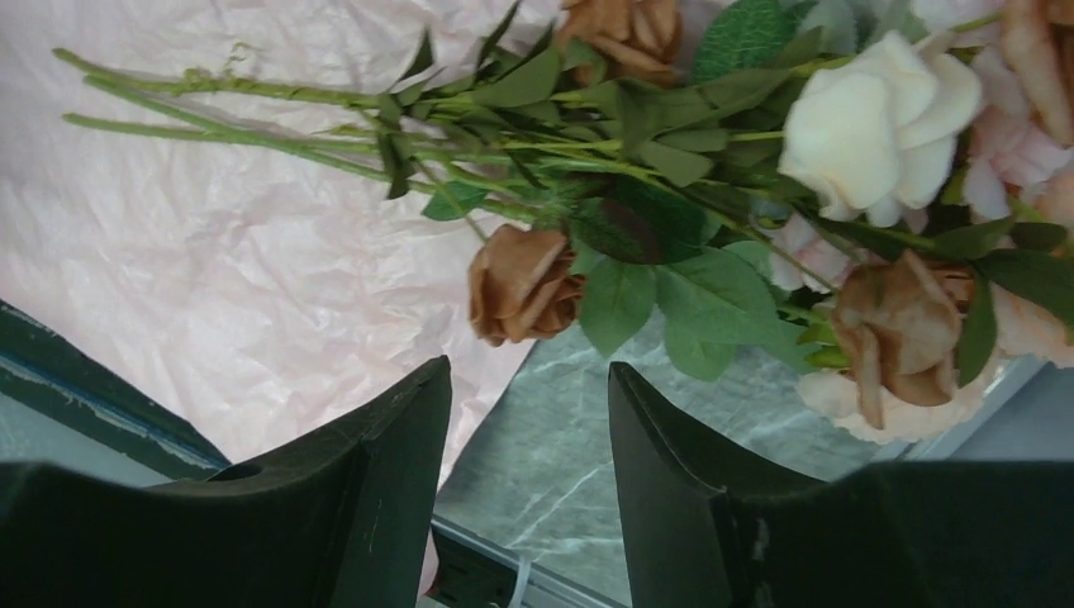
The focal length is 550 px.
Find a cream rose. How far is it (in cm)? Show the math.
Position in the image: (885, 108)
Endpoints: (806, 86), (951, 158)
Apparent size = sqrt((951 - 806)^2 + (158 - 86)^2) = 162 px
Actual size: about 3.8 cm
Depth = focal length * actual size / apparent size = 550 * 3.8 / 162 = 12.9 cm
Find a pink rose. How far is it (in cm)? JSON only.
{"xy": [796, 237], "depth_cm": 17.8}
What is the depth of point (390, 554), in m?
0.09
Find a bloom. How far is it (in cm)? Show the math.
Position in the image: (523, 284)
Endpoints: (469, 286), (583, 282)
Apparent size = sqrt((583 - 469)^2 + (286 - 282)^2) = 114 px
Actual size: about 3.9 cm
Depth = focal length * actual size / apparent size = 550 * 3.9 / 114 = 18.8 cm
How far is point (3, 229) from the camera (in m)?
0.40
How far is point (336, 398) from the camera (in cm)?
36.8
